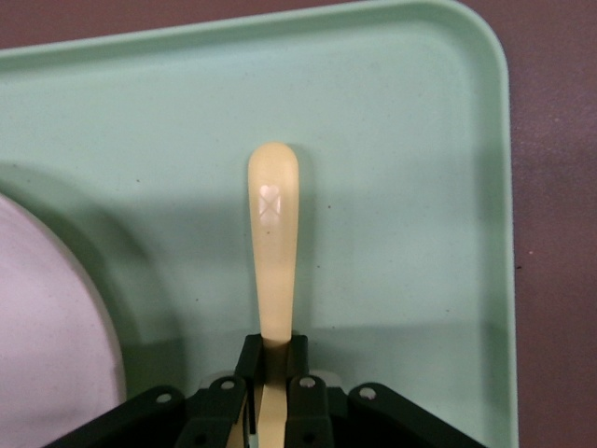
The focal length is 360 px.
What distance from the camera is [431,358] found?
0.156 meters

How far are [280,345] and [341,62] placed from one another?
0.119 m

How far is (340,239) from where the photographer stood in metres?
0.155

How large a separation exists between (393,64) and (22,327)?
0.673 feet

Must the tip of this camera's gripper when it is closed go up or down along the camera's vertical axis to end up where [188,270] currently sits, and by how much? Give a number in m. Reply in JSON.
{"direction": "up", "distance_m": 0.040}

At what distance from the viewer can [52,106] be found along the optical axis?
161 millimetres

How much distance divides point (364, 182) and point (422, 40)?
6.1 centimetres

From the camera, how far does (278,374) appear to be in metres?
0.149

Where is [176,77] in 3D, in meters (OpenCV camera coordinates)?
(-0.054, -0.064, 0.155)

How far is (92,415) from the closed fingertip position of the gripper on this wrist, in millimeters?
92

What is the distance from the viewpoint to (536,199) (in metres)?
0.148

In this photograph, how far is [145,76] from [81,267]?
90mm

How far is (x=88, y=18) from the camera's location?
0.159 metres

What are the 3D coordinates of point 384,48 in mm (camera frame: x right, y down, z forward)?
(34, -72, 145)

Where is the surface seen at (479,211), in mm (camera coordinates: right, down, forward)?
(74, -6, 148)

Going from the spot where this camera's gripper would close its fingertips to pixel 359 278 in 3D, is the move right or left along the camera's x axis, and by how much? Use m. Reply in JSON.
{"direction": "right", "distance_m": 0.036}

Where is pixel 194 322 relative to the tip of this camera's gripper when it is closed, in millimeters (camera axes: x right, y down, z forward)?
(-38, -15, 1)

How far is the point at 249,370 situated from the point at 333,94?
0.371ft

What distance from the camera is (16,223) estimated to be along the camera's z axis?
0.162 meters

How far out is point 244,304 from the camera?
0.162 metres

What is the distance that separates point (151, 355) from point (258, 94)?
0.128m

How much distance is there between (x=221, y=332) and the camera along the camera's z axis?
164mm
